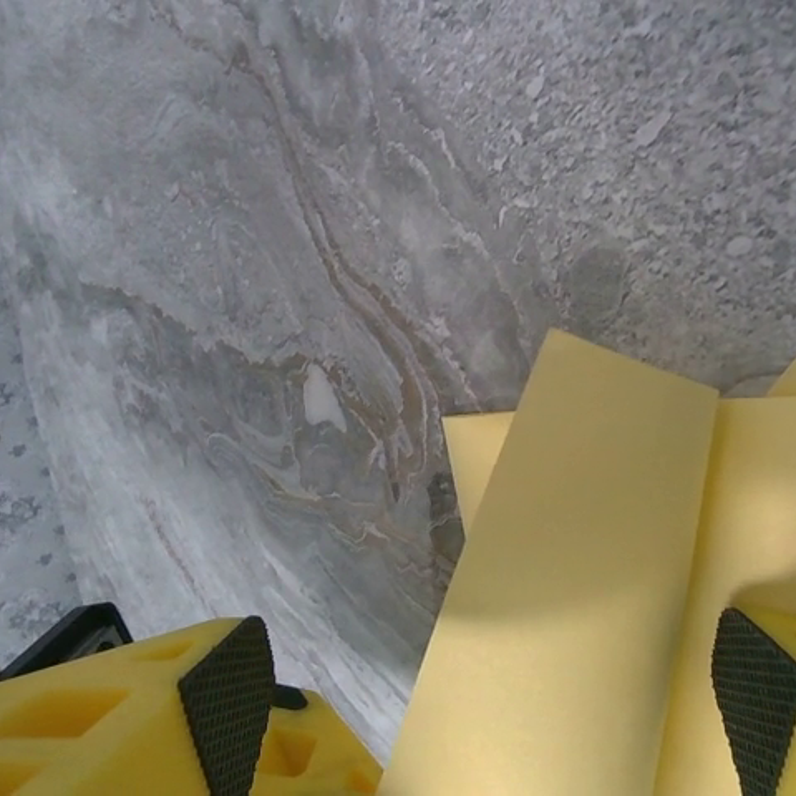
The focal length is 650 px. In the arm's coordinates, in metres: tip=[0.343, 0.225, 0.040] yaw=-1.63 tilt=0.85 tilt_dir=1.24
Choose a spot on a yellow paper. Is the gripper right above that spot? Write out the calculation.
Yellow paper: at (541, 692)
Where the gripper would land: (496, 642)
Gap right in the image ≈ 0.005 m
Gap up in the image ≈ -0.007 m
Image right, in the arm's axes = (cos(yaw), sin(yaw)) = (cos(-1.63), sin(-1.63)) = (-0.059, -0.998)
Image up, in the arm's axes = (-sin(yaw), cos(yaw)) = (0.998, -0.059)
Move = gap right · image right + gap up · image up = 0.005 · (-0.059, -0.998) + (-0.007) · (0.998, -0.059) = (-0.007, -0.005) m
Goal = tip + move = (0.343, 0.225) + (-0.007, -0.005) = (0.336, 0.220) m
Length of the move = √((-0.007)² + (-0.005)²) = 0.009 m
Lined up (within 0.02 m)? 0.009 < 0.02, so yes
